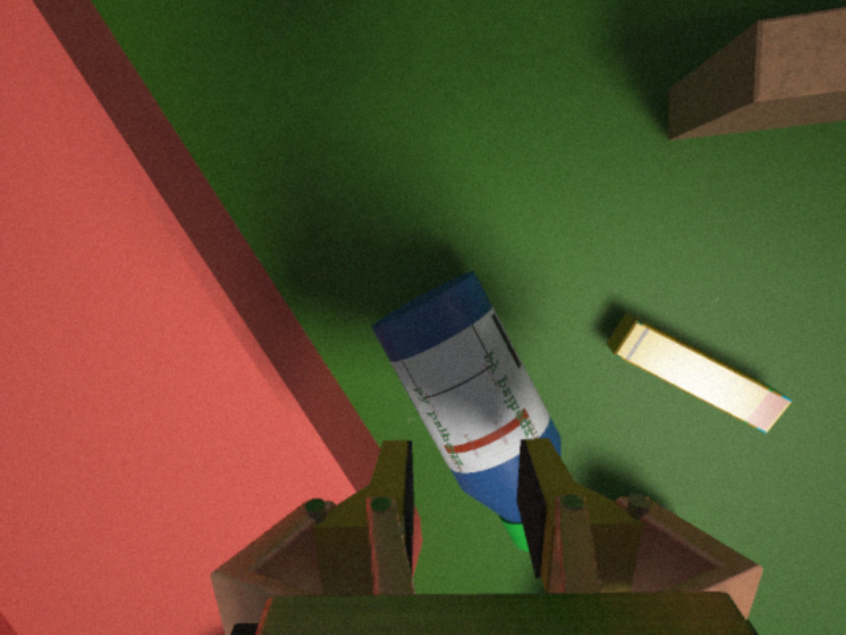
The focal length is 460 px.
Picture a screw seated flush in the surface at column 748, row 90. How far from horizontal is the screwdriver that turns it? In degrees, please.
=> About 1 degree.
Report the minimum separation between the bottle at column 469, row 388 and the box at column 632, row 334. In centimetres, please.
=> About 3.3cm.
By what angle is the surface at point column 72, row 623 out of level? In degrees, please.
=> About 0 degrees.
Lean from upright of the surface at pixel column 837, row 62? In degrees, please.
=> About 90 degrees.
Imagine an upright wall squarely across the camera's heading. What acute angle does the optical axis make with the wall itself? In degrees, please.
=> About 17 degrees.
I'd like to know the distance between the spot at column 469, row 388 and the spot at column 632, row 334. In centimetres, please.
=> About 6.8cm.
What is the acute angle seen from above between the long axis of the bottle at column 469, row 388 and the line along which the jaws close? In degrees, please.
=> About 62 degrees.
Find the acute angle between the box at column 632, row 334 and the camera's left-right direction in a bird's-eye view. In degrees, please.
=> About 26 degrees.
